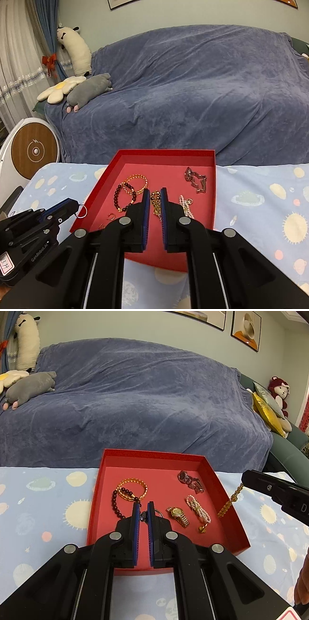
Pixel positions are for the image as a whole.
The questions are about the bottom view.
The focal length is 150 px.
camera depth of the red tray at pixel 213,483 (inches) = 12.1
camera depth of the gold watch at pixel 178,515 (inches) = 9.7
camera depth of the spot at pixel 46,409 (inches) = 23.6
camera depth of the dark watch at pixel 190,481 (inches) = 13.0
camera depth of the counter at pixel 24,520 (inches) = 6.9
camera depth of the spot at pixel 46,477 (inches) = 10.5
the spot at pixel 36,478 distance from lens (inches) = 10.0
